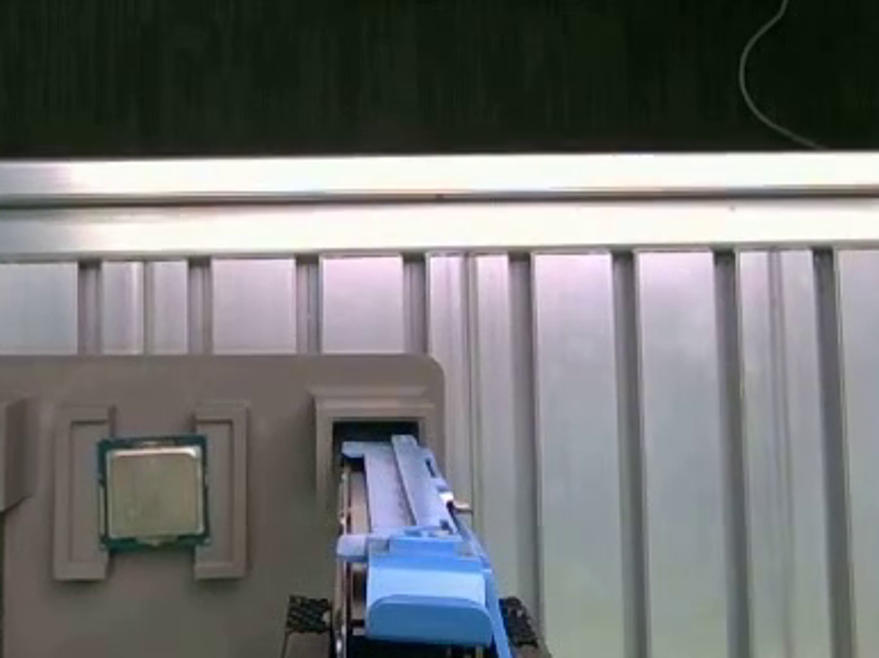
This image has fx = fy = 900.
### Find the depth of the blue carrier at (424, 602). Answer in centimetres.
I'd say 12.7 cm.

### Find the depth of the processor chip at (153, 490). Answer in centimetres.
I'd say 30.4 cm.

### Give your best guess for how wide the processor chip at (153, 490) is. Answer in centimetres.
I'd put it at 3.6 cm.

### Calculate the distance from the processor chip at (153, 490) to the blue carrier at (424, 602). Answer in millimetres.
Close to 197 mm.

